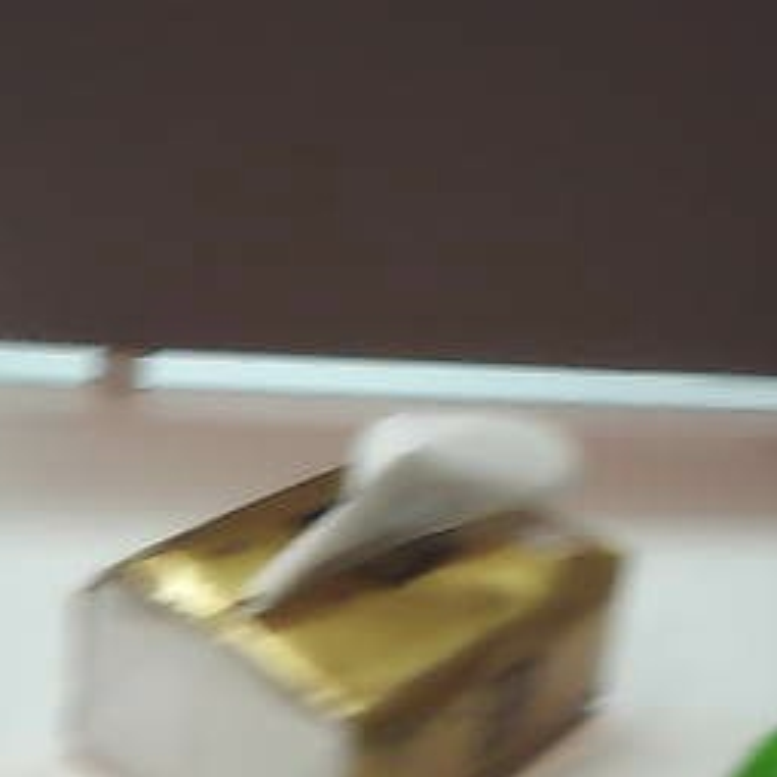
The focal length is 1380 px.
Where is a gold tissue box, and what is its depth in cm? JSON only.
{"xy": [350, 714], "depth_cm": 32.9}
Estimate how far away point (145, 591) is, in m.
0.363
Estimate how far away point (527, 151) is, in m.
0.608
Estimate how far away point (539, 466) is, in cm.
42.0
